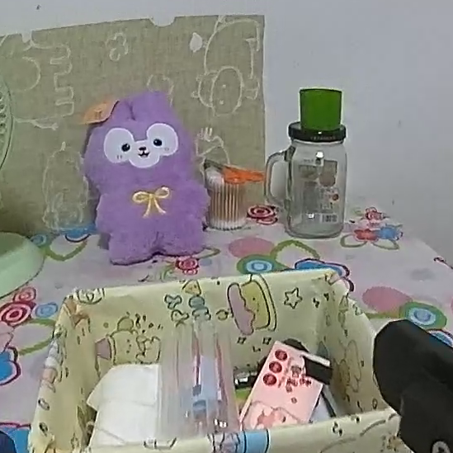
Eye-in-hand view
**Which side is the purple plush on compared to the green lid in the image, right or left?**
left

**With the gripper camera view in mind, would the purple plush be wider than 60 millimeters? Return a boolean.**
True

